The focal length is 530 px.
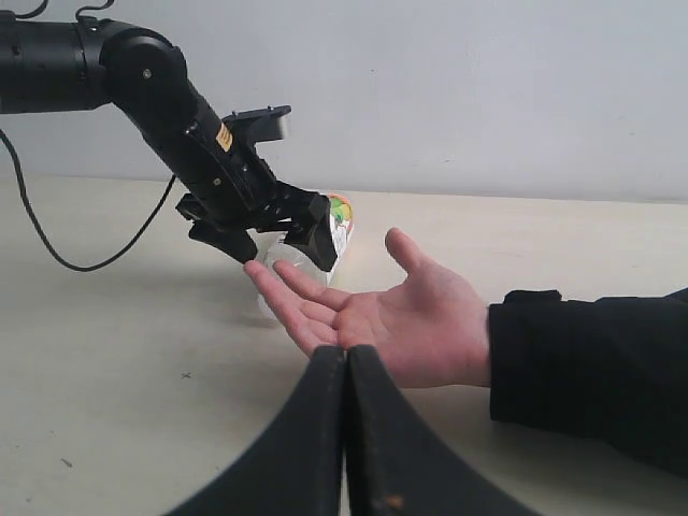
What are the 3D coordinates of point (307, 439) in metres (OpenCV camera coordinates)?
(-0.005, 0.030, 0.079)

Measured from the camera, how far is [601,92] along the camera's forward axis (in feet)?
1.962

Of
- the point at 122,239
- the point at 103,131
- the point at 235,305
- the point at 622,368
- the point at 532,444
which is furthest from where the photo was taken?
the point at 103,131

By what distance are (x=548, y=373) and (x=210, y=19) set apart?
2.002ft

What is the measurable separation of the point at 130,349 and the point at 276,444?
0.471 m

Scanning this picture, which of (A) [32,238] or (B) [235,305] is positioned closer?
(B) [235,305]

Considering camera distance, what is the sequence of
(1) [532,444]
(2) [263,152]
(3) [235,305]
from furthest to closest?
(2) [263,152]
(3) [235,305]
(1) [532,444]

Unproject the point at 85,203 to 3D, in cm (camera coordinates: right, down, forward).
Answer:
(-39.0, -5.1, 81.1)

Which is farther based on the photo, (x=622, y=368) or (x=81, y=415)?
(x=81, y=415)

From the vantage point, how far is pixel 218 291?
570 mm

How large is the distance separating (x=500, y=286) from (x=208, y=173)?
30.0 cm

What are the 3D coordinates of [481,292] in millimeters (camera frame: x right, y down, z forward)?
(136, 54, 518)

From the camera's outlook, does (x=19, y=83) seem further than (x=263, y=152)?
No

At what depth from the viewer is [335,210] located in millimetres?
575

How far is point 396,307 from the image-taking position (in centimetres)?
34.2

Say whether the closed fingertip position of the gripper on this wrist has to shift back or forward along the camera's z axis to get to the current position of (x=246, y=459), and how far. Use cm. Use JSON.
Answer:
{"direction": "back", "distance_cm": 4.7}

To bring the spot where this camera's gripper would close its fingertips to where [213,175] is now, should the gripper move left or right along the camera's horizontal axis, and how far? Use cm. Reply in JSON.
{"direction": "left", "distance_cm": 9.8}

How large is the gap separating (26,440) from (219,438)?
157 millimetres

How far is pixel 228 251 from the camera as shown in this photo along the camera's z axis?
18.65 inches

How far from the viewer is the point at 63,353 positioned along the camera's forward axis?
50.7cm

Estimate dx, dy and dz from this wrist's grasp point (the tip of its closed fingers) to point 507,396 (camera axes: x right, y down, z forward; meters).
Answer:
(0.093, 0.057, 0.178)

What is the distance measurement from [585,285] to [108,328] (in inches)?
18.47

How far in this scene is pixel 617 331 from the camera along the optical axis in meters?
0.283

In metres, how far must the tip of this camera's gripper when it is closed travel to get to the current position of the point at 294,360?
0.355

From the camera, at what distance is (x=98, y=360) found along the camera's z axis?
49.3 cm

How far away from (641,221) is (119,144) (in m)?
0.749

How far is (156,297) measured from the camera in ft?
1.882
